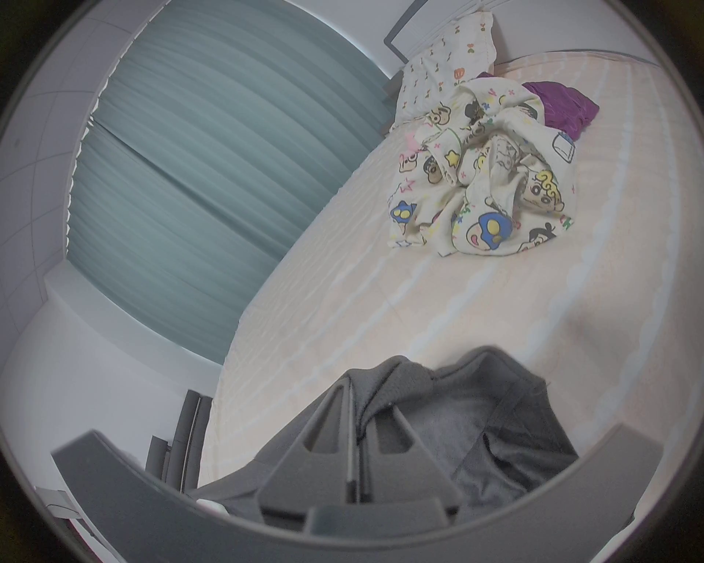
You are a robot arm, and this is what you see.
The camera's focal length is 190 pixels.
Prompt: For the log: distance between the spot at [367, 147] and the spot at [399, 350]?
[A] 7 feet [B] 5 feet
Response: B

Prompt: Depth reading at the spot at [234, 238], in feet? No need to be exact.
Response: 4 feet

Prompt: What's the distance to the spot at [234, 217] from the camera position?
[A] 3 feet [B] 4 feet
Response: B

